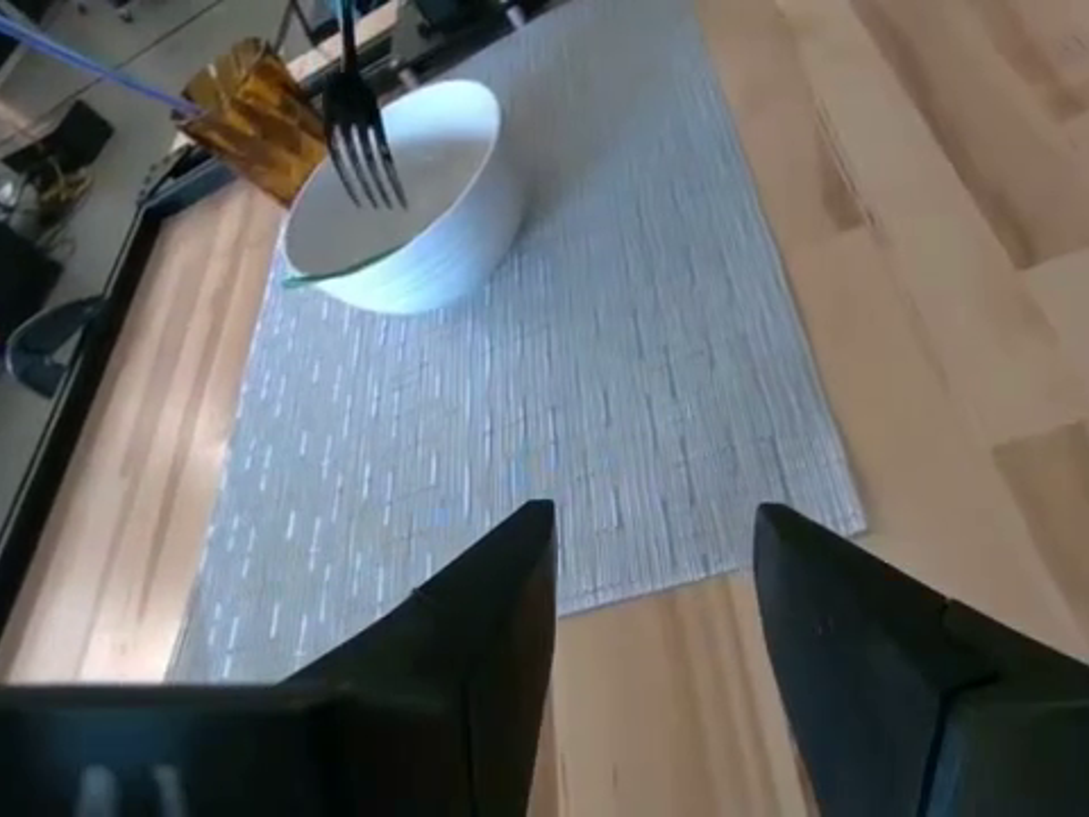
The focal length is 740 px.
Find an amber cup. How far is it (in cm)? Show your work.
Pixel: (259, 123)
Endpoints: (226, 162), (289, 76)
Apparent size = √((289 − 226)² + (162 − 76)²) = 107 px
Actual size ≈ 8.1 cm
Depth = focal length × actual size ÷ apparent size = 740 × 8.1 ÷ 107 = 56.0 cm
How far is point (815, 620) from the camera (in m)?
0.08
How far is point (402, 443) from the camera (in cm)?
41.8
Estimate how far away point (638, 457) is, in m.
0.34
